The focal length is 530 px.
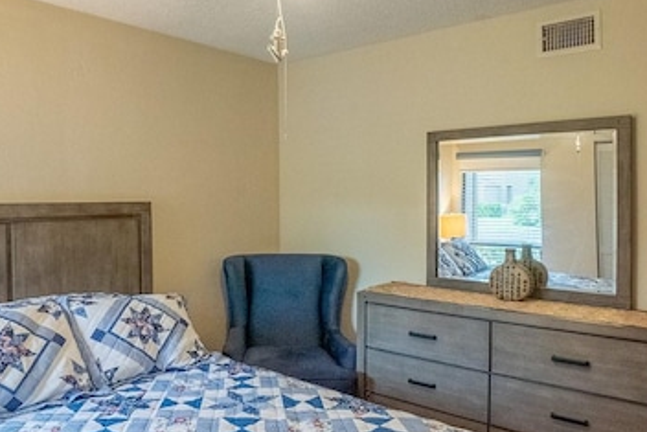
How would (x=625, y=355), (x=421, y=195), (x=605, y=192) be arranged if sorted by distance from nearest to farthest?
(x=625, y=355) < (x=605, y=192) < (x=421, y=195)

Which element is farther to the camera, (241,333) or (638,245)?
(241,333)

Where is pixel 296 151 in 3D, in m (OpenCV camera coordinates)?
(-0.21, -0.46, 3.80)

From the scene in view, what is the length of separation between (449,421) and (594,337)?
2.64 ft

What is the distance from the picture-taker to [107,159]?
2.75 m

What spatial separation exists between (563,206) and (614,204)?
22 cm

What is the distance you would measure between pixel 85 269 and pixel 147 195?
0.58m

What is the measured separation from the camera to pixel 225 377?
7.07ft

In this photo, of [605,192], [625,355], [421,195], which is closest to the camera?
[625,355]

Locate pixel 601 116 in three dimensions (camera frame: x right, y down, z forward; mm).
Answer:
(1314, -481, 2719)

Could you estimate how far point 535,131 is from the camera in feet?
9.51

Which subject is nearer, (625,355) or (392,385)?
(625,355)

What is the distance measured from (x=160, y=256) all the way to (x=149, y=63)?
112 centimetres

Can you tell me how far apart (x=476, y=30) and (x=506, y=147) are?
0.68m

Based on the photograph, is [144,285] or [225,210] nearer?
[144,285]

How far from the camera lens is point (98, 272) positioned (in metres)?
2.62

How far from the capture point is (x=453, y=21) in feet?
9.89

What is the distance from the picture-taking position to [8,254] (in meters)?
2.27

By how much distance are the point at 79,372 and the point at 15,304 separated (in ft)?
1.25

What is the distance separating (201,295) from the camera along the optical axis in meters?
3.27

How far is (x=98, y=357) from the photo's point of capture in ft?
6.64

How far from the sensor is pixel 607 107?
2712 millimetres

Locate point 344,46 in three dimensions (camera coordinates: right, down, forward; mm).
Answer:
(121, -1096, 3441)
